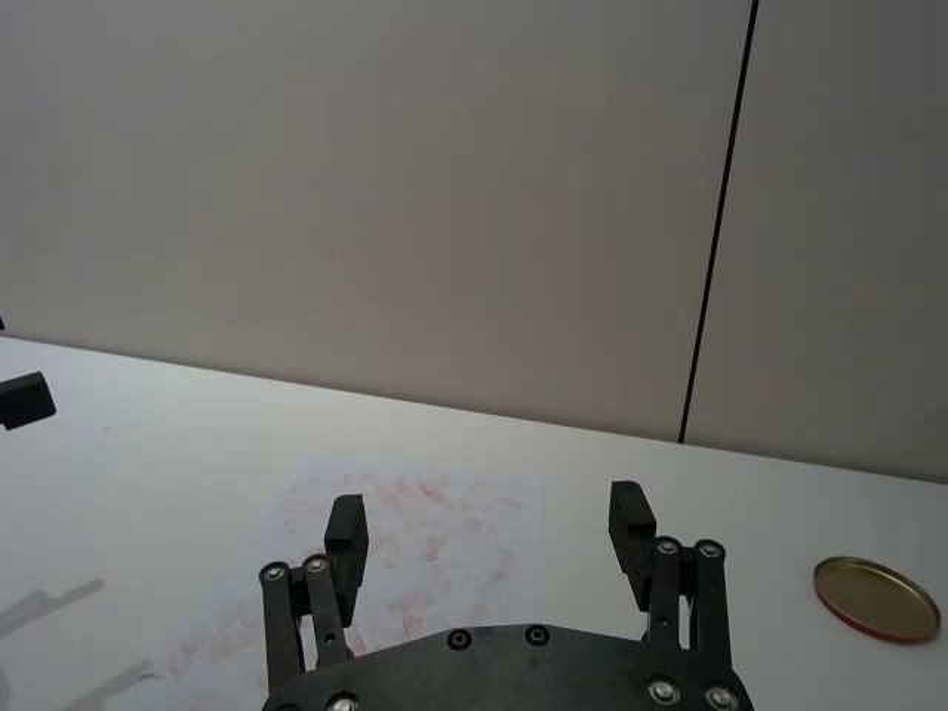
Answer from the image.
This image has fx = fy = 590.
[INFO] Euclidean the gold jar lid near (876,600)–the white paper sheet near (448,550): 10.4in
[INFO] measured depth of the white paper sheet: 15.4in
